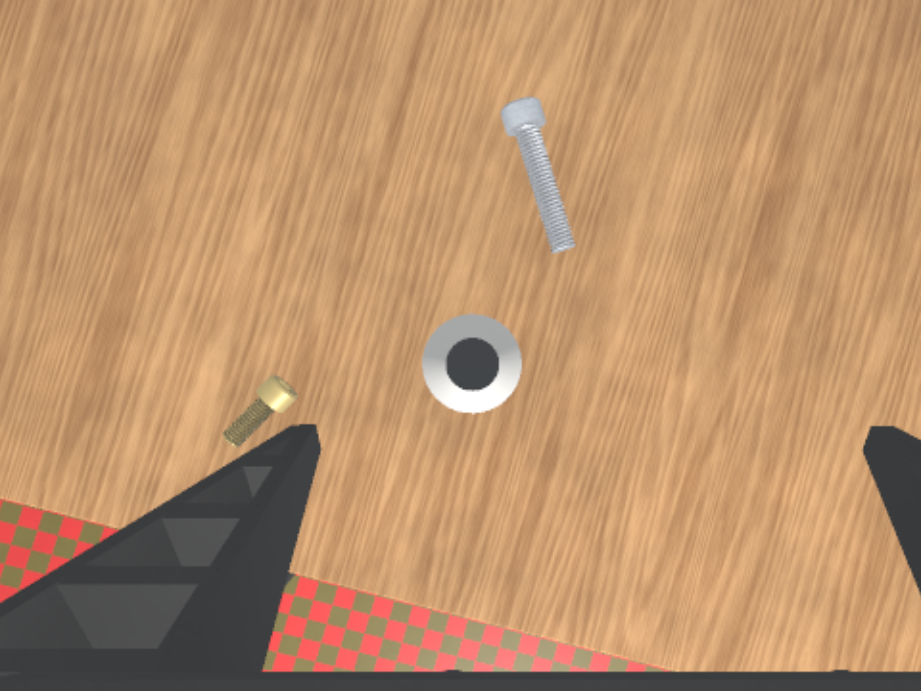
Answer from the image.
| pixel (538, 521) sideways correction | Left: 8 mm. |
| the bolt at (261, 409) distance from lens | 500 mm. |
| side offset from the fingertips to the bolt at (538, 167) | Left: 8 mm. |
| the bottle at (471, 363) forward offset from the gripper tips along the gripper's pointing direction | 234 mm. |
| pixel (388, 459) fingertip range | 433 mm. |
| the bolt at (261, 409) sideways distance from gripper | Left: 205 mm. |
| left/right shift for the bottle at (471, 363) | Left: 46 mm. |
